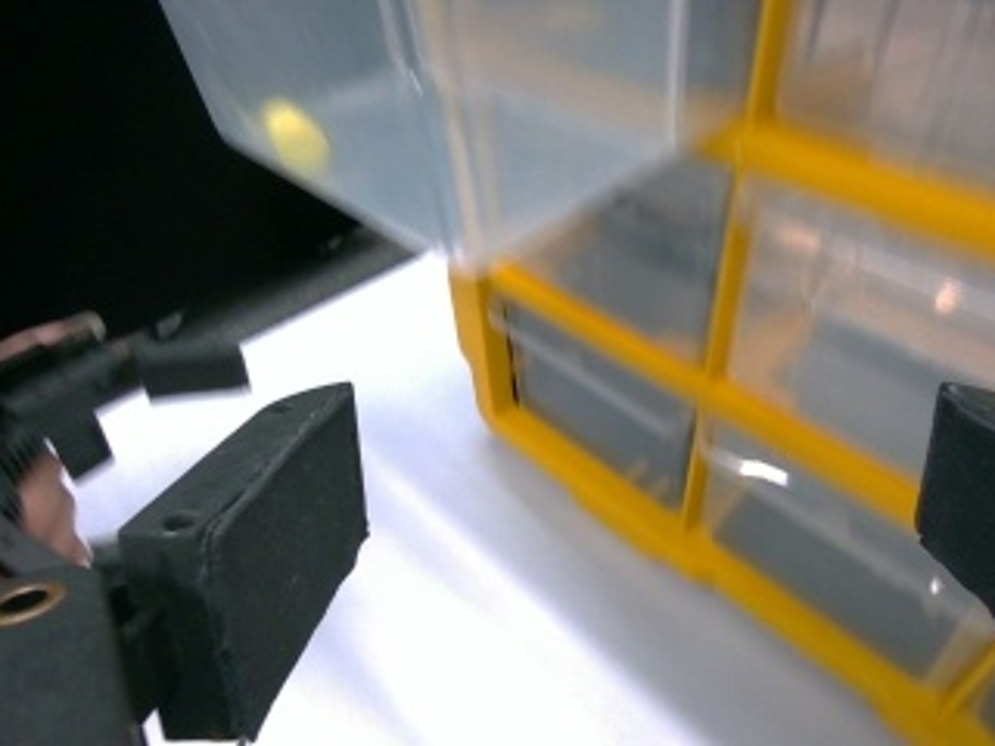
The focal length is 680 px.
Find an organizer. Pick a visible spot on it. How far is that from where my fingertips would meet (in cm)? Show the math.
Where the fingertips would meet: pixel (633, 412), depth ≈ 11.2 cm
Organizer: pixel (458, 116), depth ≈ 12.7 cm
Ahead = object depth - fingertip depth = 12.7 - 11.2 = 1.5 cm
Right of the fingertips ≈ -3.2 cm
Down from the fingertips ≈ -5.5 cm
Total distance = √(ahead² + right² + down²) = √(1.5² + (-3.2)² + (-5.5)²) = 6.5 cm
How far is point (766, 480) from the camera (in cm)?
24.3
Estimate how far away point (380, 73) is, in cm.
12.4
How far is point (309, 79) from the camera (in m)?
0.143
